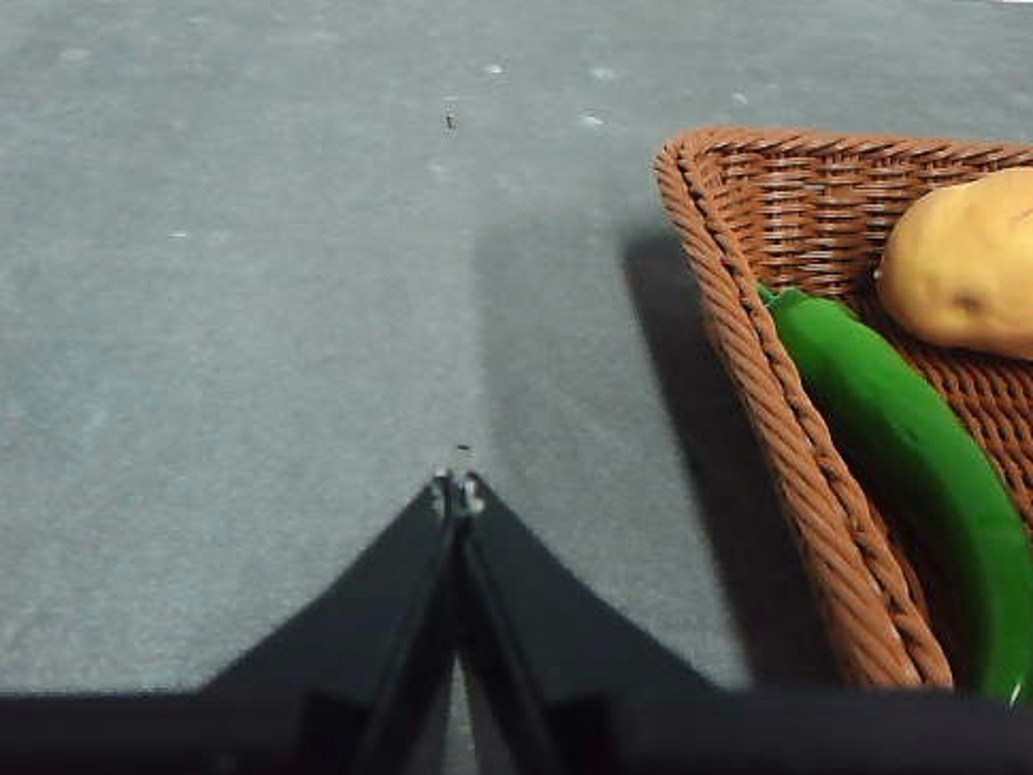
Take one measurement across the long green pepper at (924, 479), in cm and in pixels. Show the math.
Physical span ≈ 2.9 cm
Opposite edges: (883, 502), (983, 449)
Span in pixels = sqrt((983 - 883)^2 + (502 - 449)^2) = 113 px
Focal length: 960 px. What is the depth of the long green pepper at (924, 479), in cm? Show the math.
Distance from the camera = focal length * physical span / span in pixels = 960 * 2.9 / 113 = 24.6 cm
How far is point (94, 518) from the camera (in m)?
0.267
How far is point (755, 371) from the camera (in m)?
0.243
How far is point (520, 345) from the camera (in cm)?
34.8
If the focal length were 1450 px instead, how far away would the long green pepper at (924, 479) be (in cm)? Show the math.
Distance from the camera = focal length * physical span / span in pixels = 1450 * 2.9 / 113 = 37.2 cm
